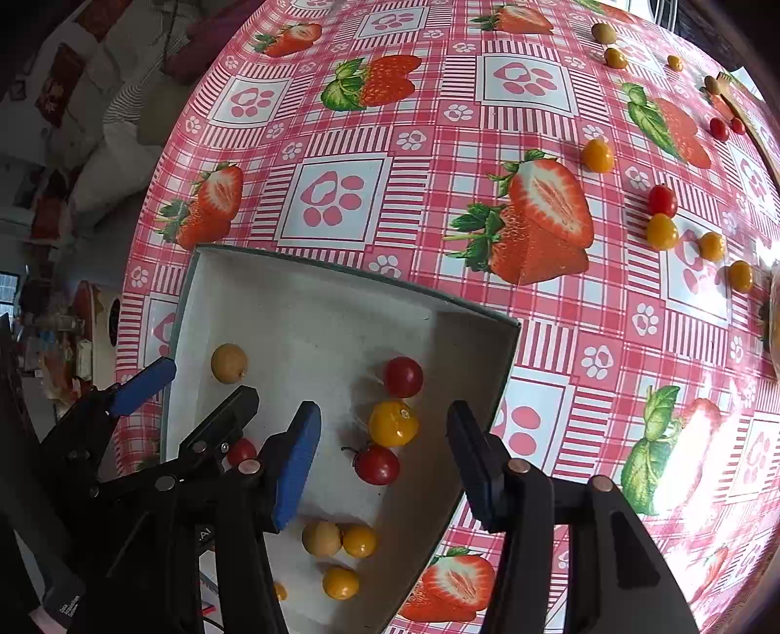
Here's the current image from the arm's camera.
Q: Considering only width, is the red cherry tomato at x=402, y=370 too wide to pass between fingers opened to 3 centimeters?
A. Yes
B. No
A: B
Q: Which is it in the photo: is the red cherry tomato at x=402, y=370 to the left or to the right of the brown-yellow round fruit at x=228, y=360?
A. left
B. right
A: B
